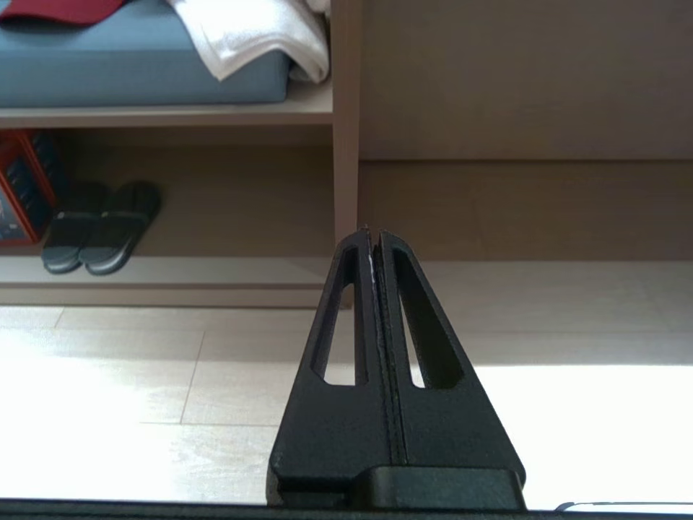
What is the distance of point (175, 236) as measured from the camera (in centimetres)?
99.6

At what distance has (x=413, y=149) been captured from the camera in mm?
1239

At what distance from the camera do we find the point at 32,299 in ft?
3.088

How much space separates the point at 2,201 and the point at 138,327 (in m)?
0.371

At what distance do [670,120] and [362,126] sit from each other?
2.475 ft

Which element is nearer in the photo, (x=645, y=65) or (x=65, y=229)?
(x=65, y=229)

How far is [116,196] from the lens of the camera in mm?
1044

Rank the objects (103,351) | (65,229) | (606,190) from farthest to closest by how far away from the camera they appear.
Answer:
(606,190) → (65,229) → (103,351)

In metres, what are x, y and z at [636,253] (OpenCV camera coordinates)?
(0.625, -0.013, 1.033)

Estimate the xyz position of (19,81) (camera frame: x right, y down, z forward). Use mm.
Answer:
(-470, -257, 660)

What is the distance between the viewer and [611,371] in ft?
2.771

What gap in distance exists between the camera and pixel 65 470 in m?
0.721

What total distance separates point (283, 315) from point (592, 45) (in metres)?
0.888

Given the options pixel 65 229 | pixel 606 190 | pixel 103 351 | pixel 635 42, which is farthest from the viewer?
pixel 606 190

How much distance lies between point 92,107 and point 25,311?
50.9cm

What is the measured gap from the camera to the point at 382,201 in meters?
1.163

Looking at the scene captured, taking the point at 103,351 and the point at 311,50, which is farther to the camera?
the point at 103,351

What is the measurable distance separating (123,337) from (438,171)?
84.3 cm

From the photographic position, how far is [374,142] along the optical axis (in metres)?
1.229

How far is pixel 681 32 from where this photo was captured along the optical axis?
102.9 centimetres

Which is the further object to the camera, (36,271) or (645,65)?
(645,65)

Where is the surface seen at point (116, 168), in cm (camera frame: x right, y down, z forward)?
(-58.1, -23.1, 116.8)

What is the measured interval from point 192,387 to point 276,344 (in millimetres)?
168
